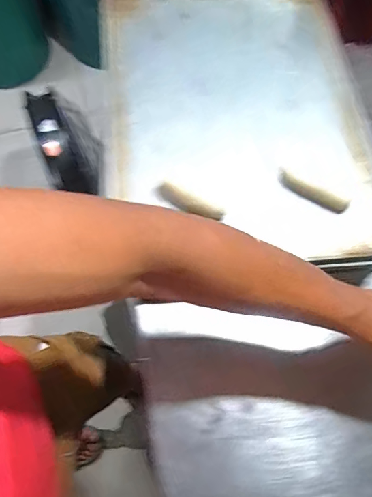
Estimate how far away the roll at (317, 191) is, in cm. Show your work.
Edge pixels: (279, 176), (347, 210)
True size: about 9.7 cm
Size in the image = sqrt((347 - 279)^2 + (210 - 176)^2) = 76 px
Focal length: about 390 px
Distance = focal length * true size / size in the image = 390 * 9.7 / 76 = 49.8 cm
